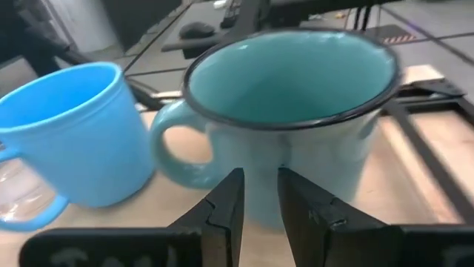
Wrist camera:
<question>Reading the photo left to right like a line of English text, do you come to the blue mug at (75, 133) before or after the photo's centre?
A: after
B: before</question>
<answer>B</answer>
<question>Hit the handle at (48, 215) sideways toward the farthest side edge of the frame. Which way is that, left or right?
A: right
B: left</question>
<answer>A</answer>
